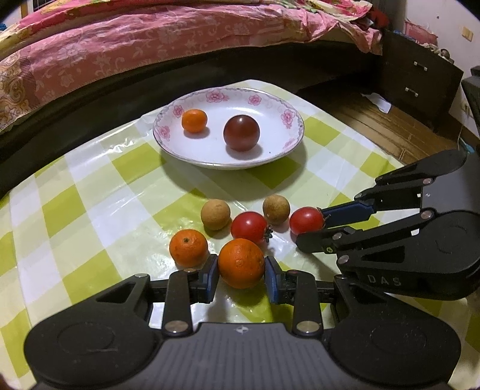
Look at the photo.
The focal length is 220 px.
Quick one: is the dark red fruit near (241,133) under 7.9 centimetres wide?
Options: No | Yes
Yes
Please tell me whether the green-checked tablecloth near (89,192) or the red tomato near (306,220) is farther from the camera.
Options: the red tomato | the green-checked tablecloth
the green-checked tablecloth
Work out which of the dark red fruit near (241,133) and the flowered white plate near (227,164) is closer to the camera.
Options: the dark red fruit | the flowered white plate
the flowered white plate
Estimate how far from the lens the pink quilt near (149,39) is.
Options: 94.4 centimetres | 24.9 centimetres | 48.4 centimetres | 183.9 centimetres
24.9 centimetres
